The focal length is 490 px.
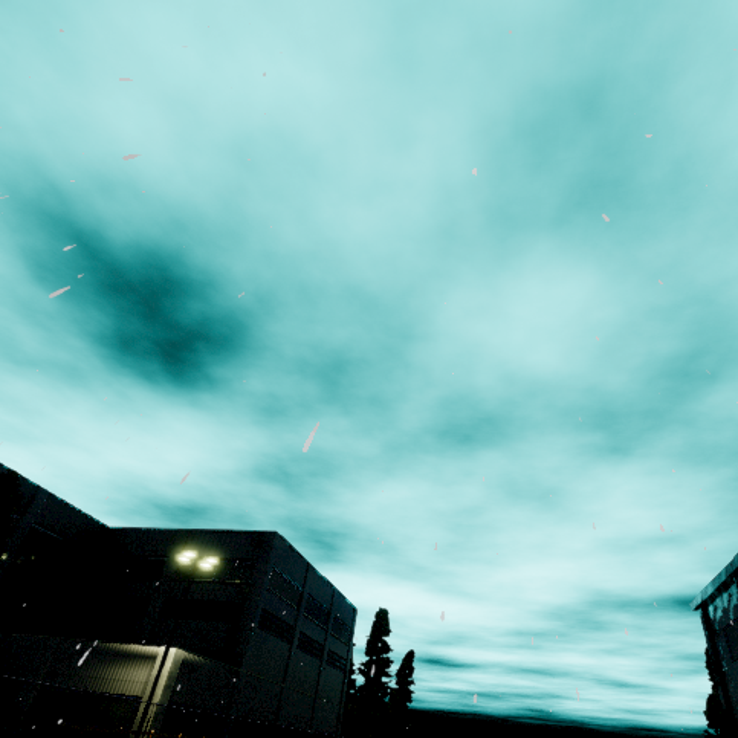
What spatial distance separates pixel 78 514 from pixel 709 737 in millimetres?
58835

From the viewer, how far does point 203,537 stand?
41.7 meters

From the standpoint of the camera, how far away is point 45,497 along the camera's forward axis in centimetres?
3910

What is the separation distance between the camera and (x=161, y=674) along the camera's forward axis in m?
27.3

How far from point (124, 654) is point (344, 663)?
105 ft

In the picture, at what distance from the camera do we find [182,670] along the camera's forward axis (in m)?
28.7

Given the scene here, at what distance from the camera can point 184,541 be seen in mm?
41694

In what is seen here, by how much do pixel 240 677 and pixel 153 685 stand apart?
9983 mm

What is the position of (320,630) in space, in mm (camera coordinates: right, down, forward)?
(-4651, 26138, 47753)

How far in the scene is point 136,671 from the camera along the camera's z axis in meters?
28.0

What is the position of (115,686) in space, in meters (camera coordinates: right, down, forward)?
(-14.06, 17.95, 27.73)

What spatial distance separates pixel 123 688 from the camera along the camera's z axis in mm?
27565

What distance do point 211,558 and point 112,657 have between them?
7.90m

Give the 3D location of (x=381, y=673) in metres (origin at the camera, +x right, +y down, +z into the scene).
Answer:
(2.00, 44.03, 68.28)

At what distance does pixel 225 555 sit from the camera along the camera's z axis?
132 ft

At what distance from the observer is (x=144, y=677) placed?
27627 mm
